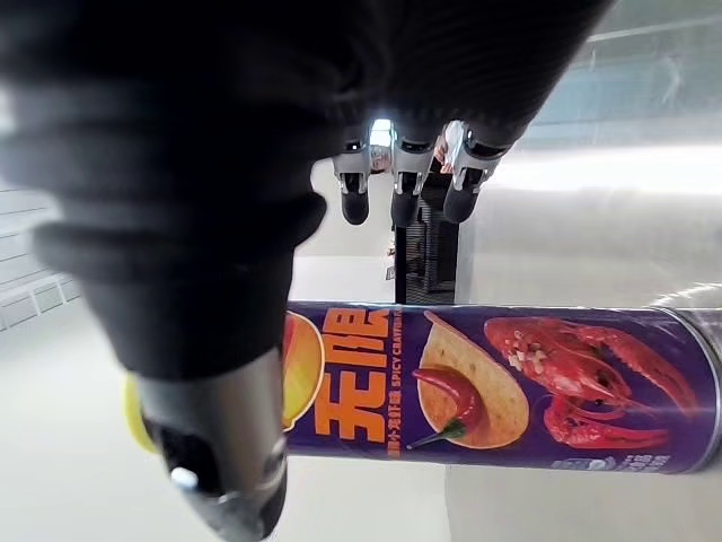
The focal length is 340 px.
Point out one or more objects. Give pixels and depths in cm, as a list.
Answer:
- can [496,384]: 12.2 cm

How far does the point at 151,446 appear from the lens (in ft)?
0.429

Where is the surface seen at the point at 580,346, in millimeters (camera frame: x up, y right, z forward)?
(-23, 82, 123)

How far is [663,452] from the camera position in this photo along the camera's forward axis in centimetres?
11.9

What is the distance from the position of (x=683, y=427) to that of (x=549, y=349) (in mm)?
51

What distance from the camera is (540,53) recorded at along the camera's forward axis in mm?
66

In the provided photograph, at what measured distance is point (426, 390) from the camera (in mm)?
123

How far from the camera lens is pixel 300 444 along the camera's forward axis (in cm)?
12.8

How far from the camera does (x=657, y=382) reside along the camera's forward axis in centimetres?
11.8

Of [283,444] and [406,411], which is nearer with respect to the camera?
[283,444]

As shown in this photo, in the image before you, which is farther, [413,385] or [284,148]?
[413,385]

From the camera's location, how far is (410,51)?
6.4 cm

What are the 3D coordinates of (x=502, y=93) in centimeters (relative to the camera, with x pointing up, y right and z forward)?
(4.1, 3.2, 7.4)

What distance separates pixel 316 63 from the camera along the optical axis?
0.052 meters

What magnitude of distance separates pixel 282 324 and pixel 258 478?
1.40 inches

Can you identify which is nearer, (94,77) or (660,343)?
(94,77)

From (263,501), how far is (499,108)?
105 mm
